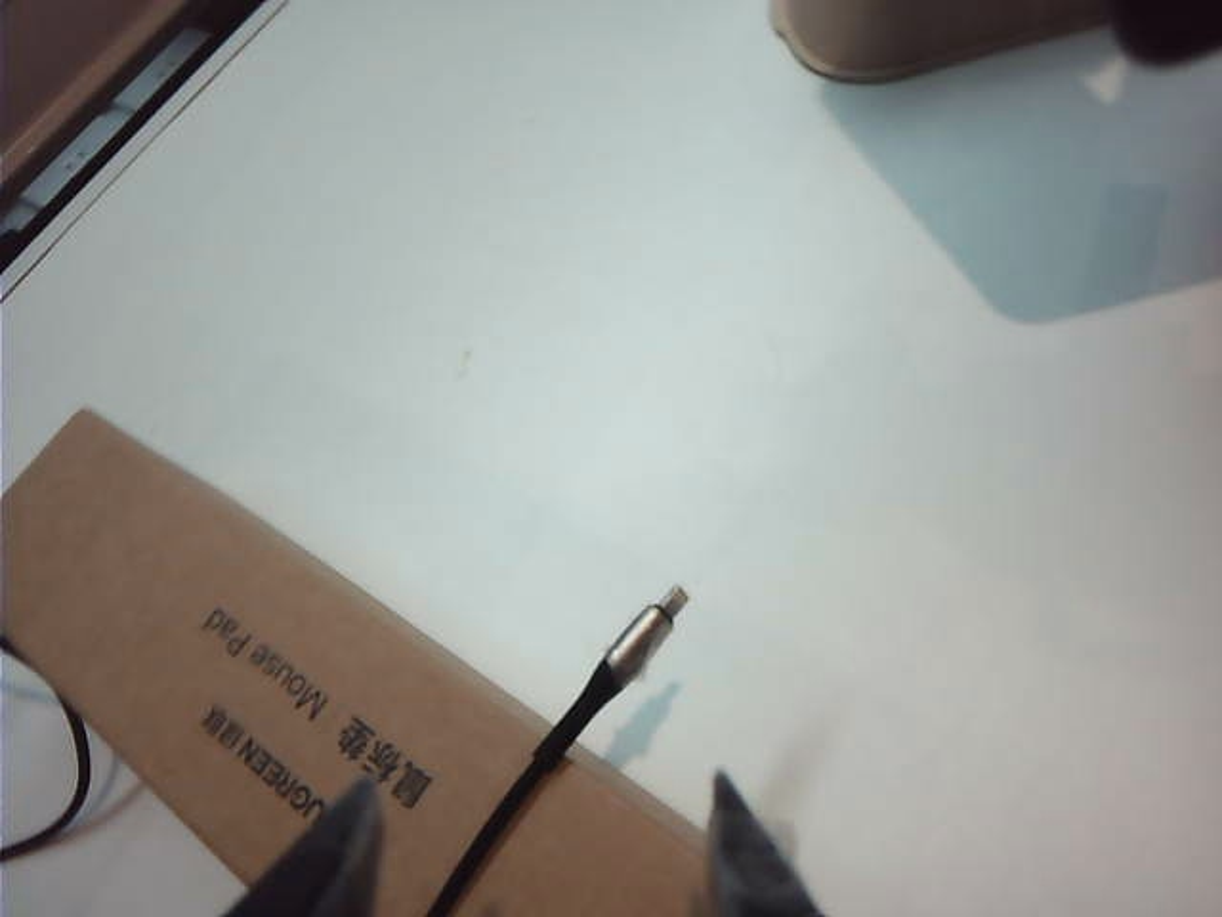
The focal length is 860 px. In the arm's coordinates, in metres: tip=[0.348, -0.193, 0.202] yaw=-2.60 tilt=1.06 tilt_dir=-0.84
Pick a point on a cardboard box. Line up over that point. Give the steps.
Cardboard box: pixel (289, 707)
Spot straight below the gripper: (780, 910)
Offset right in the picture ≈ -0.112 m
Offset up in the picture ≈ 0.041 m
Picture right, in the arm's axes = (cos(yaw), sin(yaw)) = (cos(-2.60), sin(-2.60)) = (-0.857, -0.516)
Picture up, in the arm's axes = (-sin(yaw), cos(yaw)) = (0.516, -0.857)
Move = offset right * picture right + offset up * picture up = -0.112 * (-0.857, -0.516) + 0.041 * (0.516, -0.857) = (0.117, 0.023) m
Target = tip + move = (0.348, -0.193) + (0.117, 0.023) = (0.465, -0.170) m
Distance to move = sqrt(0.117^2 + 0.023^2) = 0.119 m
Lined up before moving (within 0.02 m)? 0.119 >= 0.02, so no
